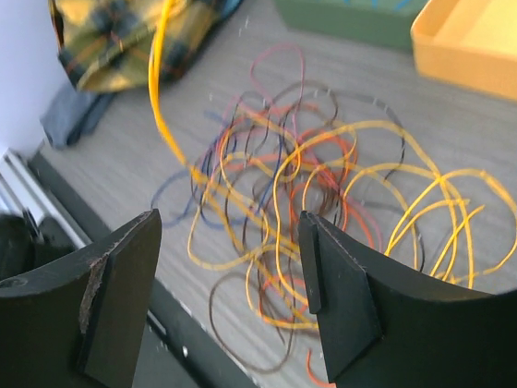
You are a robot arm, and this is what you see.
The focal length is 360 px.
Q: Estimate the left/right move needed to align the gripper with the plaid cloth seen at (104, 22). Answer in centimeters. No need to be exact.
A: 17 cm to the left
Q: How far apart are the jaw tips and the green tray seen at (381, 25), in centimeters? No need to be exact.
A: About 30 cm
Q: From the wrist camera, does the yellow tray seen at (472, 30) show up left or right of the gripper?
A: Right
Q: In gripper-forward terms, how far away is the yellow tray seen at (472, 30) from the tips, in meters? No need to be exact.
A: About 0.25 m
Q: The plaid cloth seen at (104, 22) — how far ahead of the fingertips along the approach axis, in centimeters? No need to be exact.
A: About 38 cm
